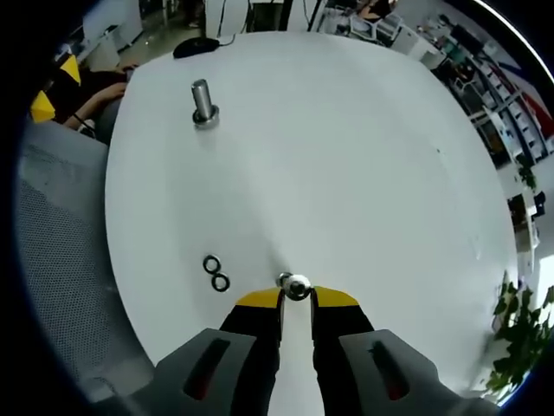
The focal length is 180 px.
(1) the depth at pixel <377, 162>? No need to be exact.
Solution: Close to 0.24 meters.
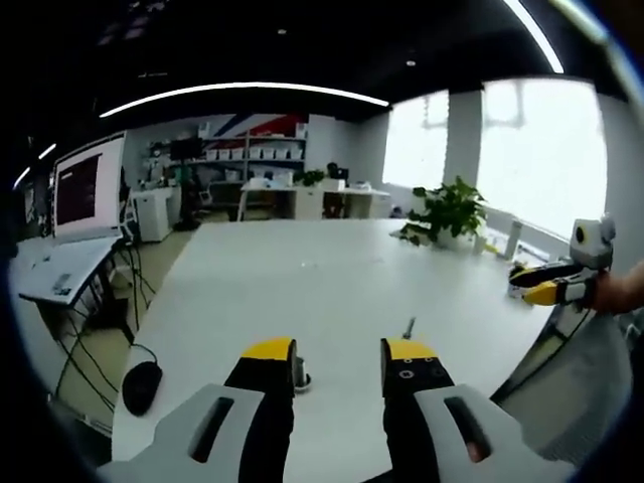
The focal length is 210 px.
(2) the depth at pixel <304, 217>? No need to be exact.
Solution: Close to 3.07 meters.
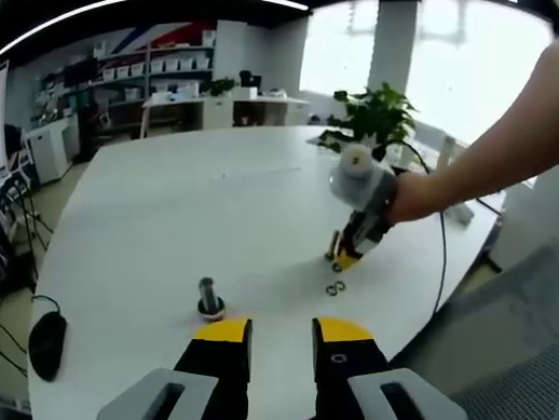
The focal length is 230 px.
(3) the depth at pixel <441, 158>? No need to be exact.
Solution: Close to 0.96 meters.
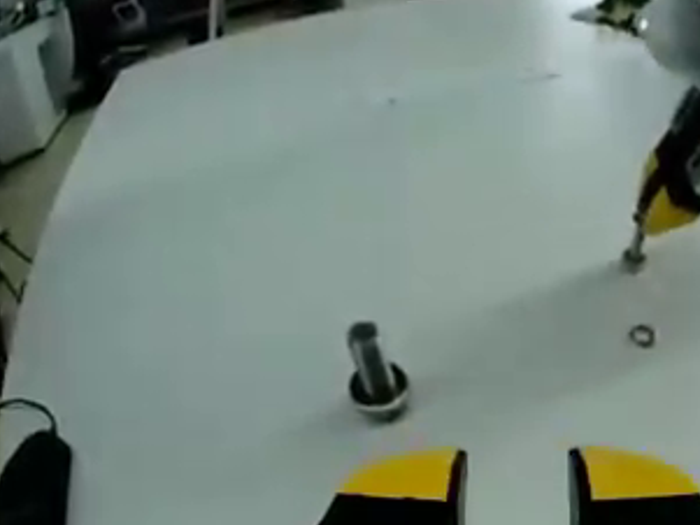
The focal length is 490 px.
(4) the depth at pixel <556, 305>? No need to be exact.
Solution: Close to 0.33 meters.
